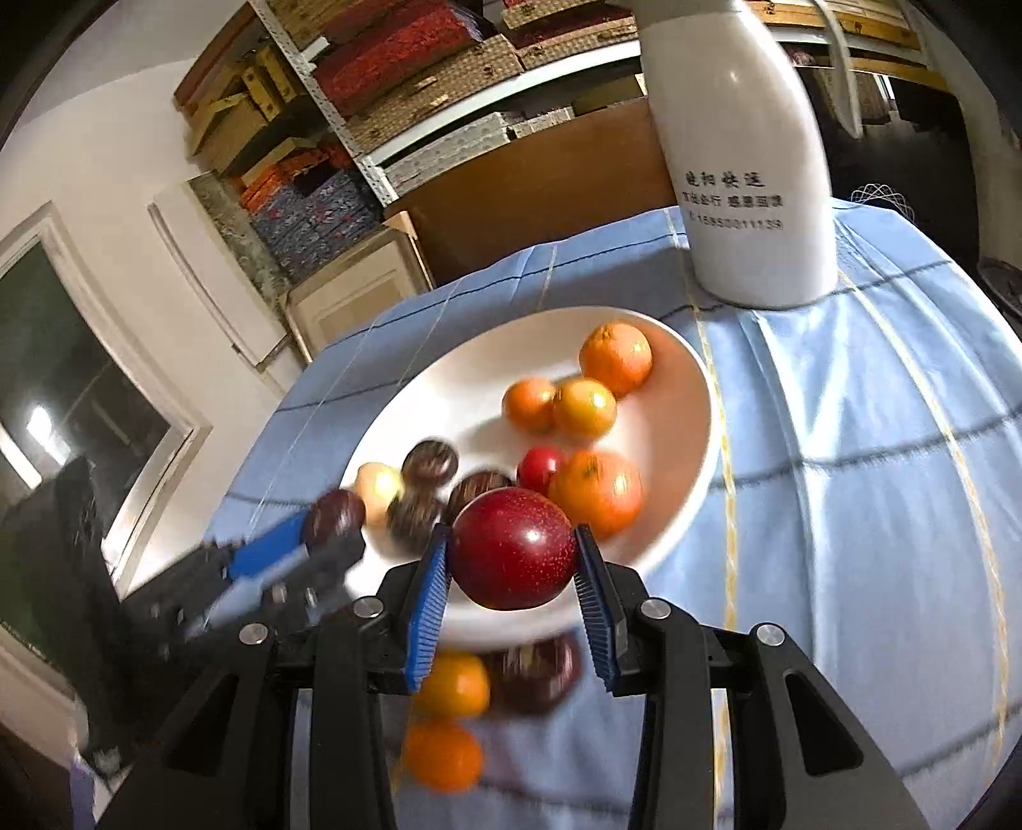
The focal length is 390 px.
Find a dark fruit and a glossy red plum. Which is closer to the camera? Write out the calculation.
Dark fruit: at (537, 671), depth ~ 14.6 cm
Glossy red plum: at (513, 550), depth ~ 10.1 cm
Compare the depths: 10.1 < 14.6
Answer: glossy red plum
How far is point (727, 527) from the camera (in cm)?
17.0
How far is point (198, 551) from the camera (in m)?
0.159
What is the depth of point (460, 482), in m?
0.227
